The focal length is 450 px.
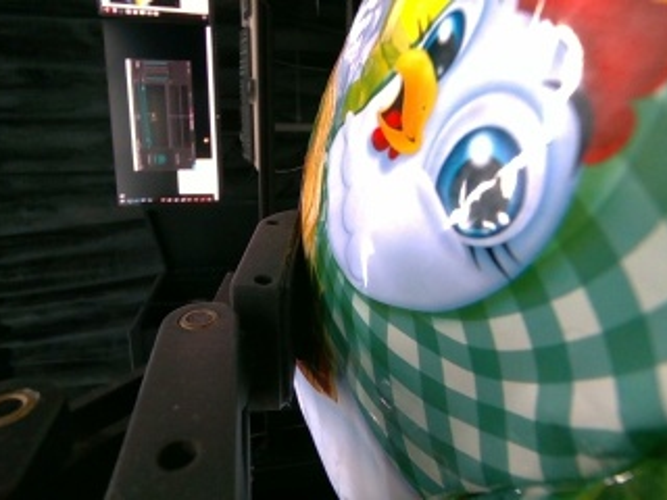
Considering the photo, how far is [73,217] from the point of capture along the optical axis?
6.036 ft

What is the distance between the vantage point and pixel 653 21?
0.04m

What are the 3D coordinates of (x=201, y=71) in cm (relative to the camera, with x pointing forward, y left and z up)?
(145.3, 42.3, 57.1)

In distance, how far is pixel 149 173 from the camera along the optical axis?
1.51 meters

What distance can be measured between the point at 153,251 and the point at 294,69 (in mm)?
946

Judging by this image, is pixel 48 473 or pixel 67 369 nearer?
pixel 48 473

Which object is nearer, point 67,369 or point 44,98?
point 44,98

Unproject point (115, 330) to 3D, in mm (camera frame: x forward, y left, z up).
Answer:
(1985, 945, -349)

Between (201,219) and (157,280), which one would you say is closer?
(201,219)

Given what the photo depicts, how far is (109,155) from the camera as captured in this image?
70.51 inches

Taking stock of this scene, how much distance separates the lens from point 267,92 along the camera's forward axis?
3.604 feet

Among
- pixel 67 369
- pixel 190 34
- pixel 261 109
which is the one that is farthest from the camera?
pixel 67 369

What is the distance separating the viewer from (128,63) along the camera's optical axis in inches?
56.02

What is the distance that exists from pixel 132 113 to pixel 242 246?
591 mm

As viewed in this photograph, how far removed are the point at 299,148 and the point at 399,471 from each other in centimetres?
160.0

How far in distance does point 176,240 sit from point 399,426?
173.3 centimetres

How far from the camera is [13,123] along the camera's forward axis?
171.9cm

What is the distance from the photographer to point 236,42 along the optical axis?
5.003 feet

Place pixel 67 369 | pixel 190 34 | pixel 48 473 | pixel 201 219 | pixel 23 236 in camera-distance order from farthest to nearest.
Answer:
pixel 67 369
pixel 23 236
pixel 201 219
pixel 190 34
pixel 48 473

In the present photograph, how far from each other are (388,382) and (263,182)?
1.11 metres

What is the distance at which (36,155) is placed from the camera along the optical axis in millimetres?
1760

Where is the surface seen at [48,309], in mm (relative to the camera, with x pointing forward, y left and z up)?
(1922, 1194, -250)

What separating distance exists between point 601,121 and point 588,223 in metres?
0.01
